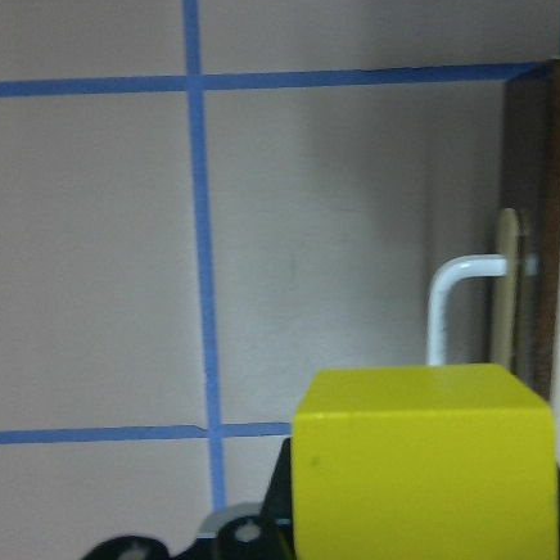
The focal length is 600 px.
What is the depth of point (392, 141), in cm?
39.4
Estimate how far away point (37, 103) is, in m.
0.385
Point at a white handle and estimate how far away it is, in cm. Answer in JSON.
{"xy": [487, 265], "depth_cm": 25.9}
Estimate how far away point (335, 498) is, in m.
0.116
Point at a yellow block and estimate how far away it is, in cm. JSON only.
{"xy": [421, 463], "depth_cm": 11.5}
